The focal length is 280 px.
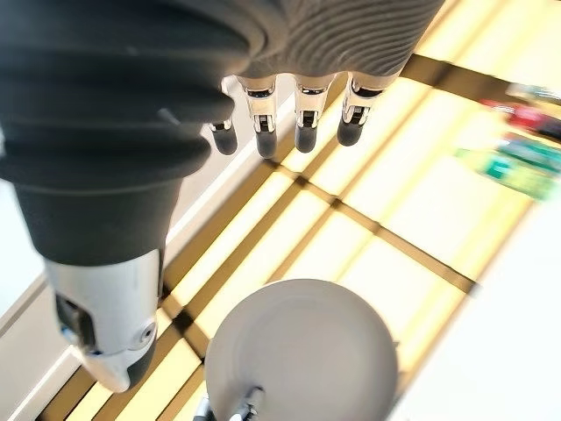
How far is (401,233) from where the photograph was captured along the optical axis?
2.699ft

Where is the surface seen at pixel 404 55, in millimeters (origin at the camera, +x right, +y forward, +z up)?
(42, 84, 50)

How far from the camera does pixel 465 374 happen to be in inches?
12.80

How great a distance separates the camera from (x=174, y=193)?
0.203 feet

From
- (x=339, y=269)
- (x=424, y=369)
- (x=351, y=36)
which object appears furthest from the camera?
(x=339, y=269)

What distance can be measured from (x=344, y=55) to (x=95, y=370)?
0.112m

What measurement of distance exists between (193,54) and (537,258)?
1.640ft

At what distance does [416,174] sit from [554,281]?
622mm

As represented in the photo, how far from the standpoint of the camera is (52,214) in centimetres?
5.0

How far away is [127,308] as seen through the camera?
68mm

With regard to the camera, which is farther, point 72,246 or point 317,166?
point 317,166

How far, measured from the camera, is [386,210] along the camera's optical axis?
858mm

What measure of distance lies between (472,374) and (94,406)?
1.164 metres

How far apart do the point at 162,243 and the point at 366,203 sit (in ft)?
2.925

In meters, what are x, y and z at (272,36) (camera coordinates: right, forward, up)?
(0.001, 0.062, 0.041)

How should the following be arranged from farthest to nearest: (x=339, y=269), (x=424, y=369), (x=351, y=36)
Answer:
(x=339, y=269), (x=424, y=369), (x=351, y=36)

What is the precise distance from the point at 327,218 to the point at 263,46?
0.877 meters

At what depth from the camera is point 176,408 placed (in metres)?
0.879

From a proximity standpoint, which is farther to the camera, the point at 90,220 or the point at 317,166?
the point at 317,166

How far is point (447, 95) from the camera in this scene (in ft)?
2.943

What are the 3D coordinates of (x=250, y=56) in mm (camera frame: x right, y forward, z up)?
(-4, 62, 37)

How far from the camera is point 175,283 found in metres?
1.021
